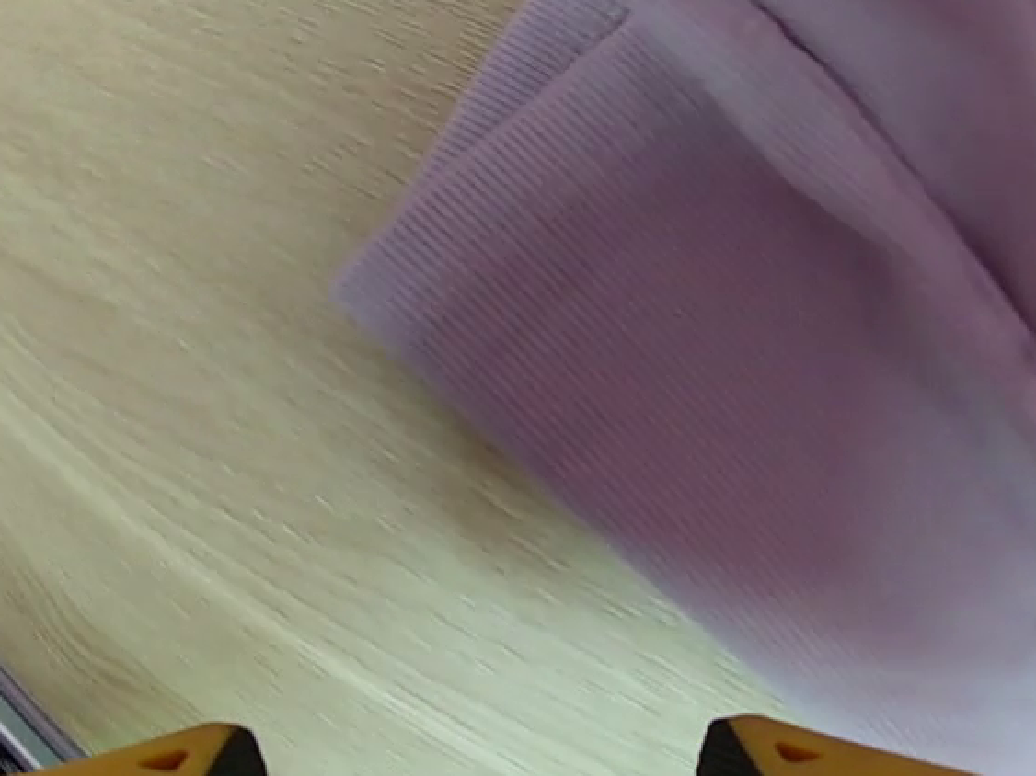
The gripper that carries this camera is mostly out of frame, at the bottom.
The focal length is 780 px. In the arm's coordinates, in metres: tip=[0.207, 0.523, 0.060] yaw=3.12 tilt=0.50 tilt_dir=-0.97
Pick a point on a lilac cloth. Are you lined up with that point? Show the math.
Lilac cloth: at (784, 238)
Where the gripper would land: (570, 624)
Offset right in the image ≈ 0.037 m
Offset up in the image ≈ 0.070 m
Image right, in the arm's axes = (cos(yaw), sin(yaw)) = (cos(3.12), sin(3.12)) = (-1.000, 0.022)
Image up, in the arm's axes = (-sin(yaw), cos(yaw)) = (-0.022, -1.000)
Move = offset right × image right + offset up × image up = 0.037 × (-1.000, 0.022) + 0.070 × (-0.022, -1.000) = (-0.039, -0.069) m
Target = tip + move = (0.207, 0.523) + (-0.039, -0.069) = (0.168, 0.454) m
Distance to move = √((-0.039)² + (-0.069)²) = 0.079 m
Lined up (within 0.02 m)? 0.079 ≥ 0.02, so no
